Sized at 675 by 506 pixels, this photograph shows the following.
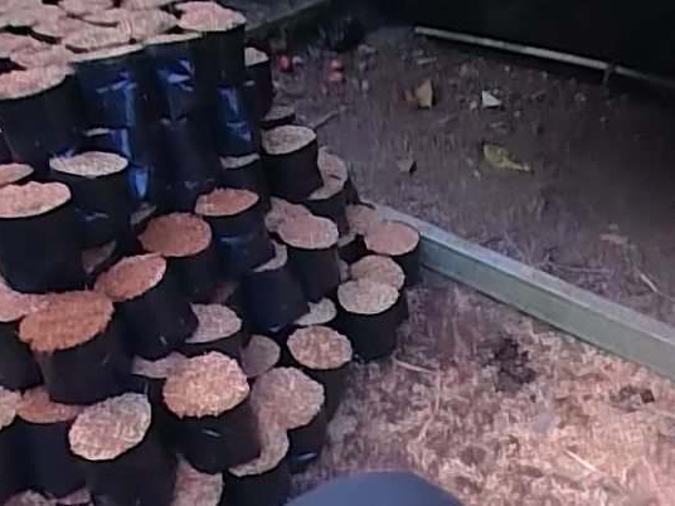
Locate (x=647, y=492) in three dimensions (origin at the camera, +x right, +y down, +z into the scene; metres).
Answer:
(0.401, 0.310, 0.909)

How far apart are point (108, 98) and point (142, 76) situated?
0.195 ft

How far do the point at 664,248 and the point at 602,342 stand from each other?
314 millimetres

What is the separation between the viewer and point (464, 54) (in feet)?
6.64

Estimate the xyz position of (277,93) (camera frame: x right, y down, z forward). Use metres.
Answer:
(-0.169, -0.448, 1.956)

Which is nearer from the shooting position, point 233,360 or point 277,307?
point 233,360

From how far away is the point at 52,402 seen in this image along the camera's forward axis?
0.78 m

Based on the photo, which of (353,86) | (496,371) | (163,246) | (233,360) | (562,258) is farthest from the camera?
(353,86)

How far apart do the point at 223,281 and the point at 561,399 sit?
0.53m

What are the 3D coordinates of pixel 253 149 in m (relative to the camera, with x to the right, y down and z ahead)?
(-0.133, -0.165, 1.105)

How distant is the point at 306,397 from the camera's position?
90.9cm

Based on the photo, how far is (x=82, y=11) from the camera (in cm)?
115.1

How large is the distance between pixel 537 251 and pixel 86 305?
867mm

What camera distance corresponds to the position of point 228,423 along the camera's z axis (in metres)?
0.77

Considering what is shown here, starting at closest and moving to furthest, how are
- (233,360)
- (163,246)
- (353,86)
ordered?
(233,360) < (163,246) < (353,86)

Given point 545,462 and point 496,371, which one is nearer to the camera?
point 545,462

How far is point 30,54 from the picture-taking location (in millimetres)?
957

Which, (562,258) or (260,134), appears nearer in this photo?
(260,134)

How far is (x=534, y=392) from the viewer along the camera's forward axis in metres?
1.06

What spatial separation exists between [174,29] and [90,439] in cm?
61.9

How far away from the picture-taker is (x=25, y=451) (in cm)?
77.6

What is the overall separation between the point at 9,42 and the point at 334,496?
0.92 meters

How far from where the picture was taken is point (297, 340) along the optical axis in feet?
3.31
